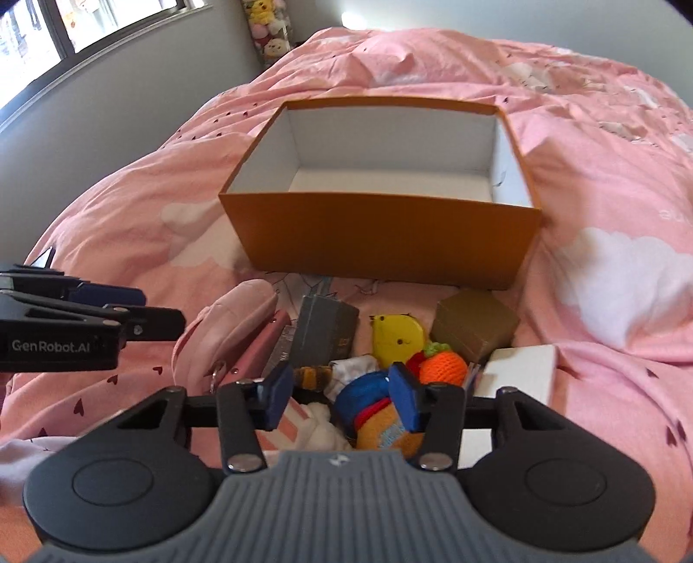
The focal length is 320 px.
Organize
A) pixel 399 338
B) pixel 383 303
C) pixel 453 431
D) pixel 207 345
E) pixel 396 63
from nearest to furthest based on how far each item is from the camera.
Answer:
pixel 453 431, pixel 207 345, pixel 399 338, pixel 383 303, pixel 396 63

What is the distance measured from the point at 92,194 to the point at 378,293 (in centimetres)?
39.3

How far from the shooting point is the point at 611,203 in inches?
9.42

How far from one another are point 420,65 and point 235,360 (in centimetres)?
69.7

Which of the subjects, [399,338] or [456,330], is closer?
[456,330]

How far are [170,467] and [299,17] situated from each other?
96.74 inches

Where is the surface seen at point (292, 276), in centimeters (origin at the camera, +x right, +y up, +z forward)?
(-5.6, 1.9, 37.0)

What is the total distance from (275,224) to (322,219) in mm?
49

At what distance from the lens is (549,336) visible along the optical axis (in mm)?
255

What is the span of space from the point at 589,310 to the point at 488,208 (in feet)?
0.43

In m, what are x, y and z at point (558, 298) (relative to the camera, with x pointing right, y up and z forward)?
(0.206, -0.005, 0.259)

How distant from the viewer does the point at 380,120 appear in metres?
0.40

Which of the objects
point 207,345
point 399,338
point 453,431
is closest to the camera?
point 453,431

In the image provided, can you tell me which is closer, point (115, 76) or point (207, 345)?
point (207, 345)

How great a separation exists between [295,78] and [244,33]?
1.56 meters

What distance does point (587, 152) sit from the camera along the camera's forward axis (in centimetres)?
29.1

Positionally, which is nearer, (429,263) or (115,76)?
(429,263)

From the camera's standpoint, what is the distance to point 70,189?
37.91 inches

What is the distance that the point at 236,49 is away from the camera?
5.103 feet

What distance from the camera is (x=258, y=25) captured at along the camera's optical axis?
1.50m

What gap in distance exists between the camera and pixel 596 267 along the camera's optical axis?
0.736ft

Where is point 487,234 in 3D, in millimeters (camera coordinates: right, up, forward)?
(127, 51, 259)

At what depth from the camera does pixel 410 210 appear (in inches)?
10.15
